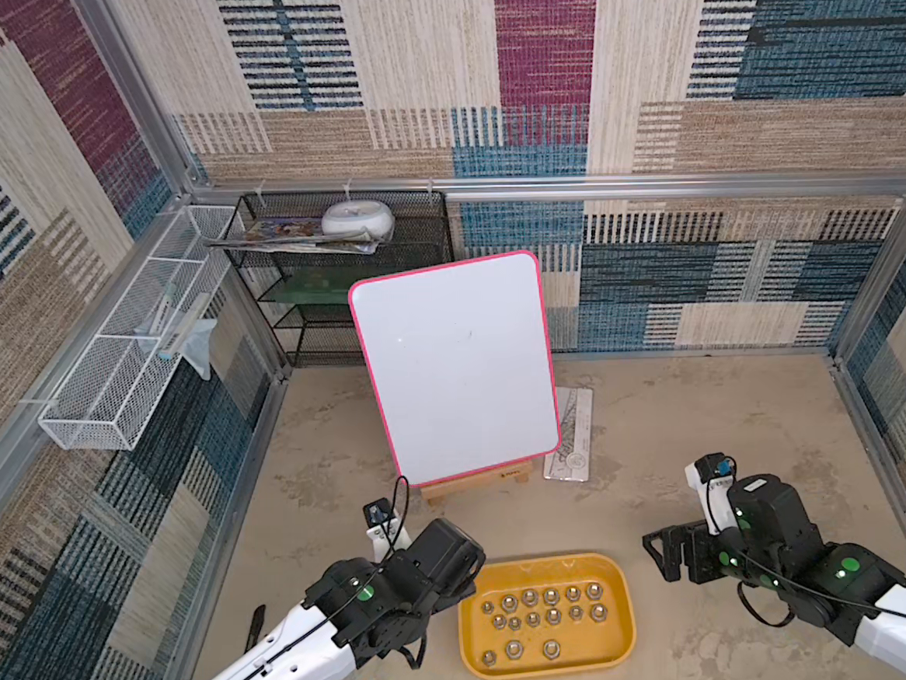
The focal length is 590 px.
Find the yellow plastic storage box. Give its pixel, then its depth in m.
(552, 615), 0.878 m
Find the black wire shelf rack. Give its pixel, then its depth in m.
(301, 254), 0.814 m
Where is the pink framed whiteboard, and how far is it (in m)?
(465, 363), 0.893 m
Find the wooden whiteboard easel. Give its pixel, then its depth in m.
(529, 472), 1.016 m
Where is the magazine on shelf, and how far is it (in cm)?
(269, 236), 92.5 cm
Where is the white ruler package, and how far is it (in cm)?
(569, 461), 105.5 cm
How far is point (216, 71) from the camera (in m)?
0.823
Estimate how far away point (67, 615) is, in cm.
71.1
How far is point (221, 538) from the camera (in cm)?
102.8
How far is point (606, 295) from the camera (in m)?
1.165
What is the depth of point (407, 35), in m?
0.790
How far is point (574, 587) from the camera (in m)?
0.905
